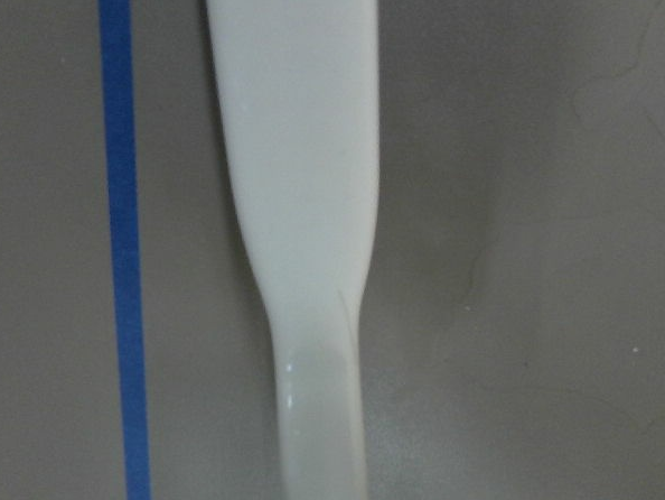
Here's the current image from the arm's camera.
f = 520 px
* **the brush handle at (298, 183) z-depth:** 16.7 centimetres
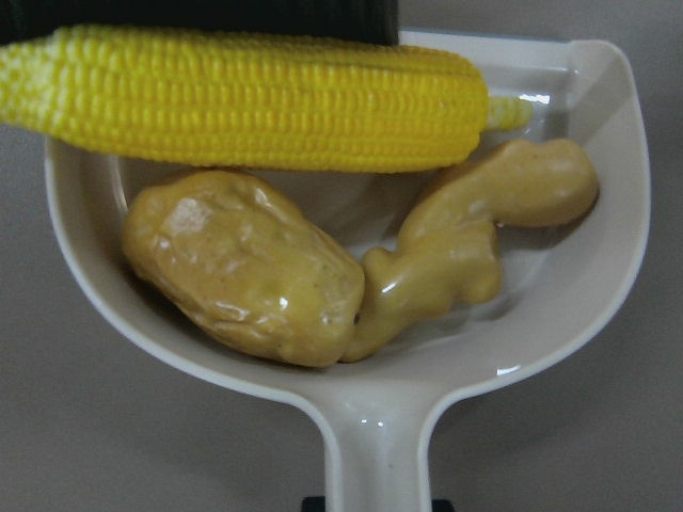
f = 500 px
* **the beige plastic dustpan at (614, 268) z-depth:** 18.8 centimetres
